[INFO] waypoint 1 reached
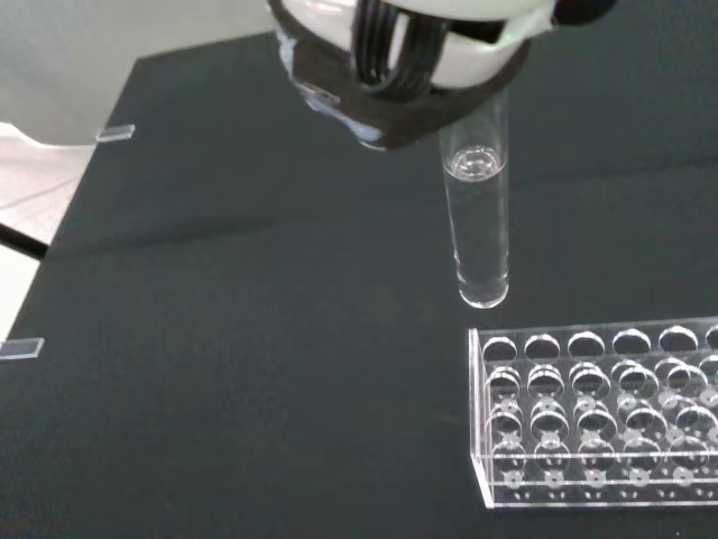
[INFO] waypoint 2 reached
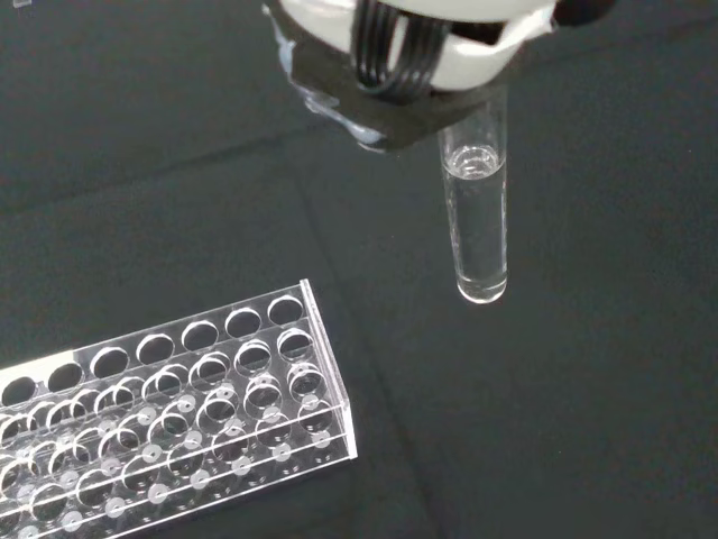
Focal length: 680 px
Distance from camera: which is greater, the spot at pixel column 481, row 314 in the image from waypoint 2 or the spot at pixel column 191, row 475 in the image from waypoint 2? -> My answer is the spot at pixel column 481, row 314 in the image from waypoint 2.
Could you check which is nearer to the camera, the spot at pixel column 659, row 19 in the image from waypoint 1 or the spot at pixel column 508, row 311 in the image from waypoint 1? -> That would be the spot at pixel column 508, row 311 in the image from waypoint 1.
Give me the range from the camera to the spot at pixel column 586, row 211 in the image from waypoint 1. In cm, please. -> That's 54.0 cm.
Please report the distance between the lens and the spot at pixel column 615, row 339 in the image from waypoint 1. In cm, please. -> About 45.8 cm from the camera.
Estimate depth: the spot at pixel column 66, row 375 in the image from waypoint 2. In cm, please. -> Close to 43.1 cm.
